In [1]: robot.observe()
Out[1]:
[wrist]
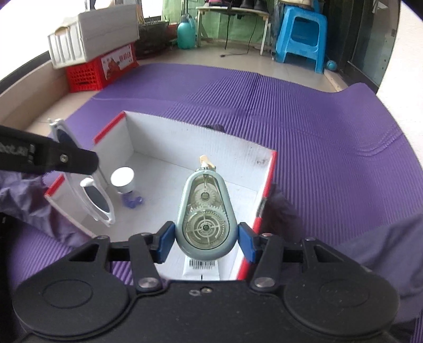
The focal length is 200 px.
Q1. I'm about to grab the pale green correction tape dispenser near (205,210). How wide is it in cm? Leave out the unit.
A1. 4.0

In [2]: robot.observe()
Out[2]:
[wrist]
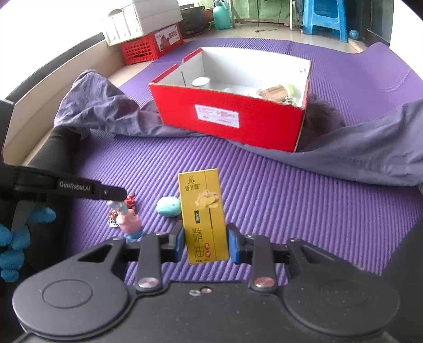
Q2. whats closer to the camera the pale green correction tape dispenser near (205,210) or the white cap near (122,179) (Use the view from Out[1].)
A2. pale green correction tape dispenser

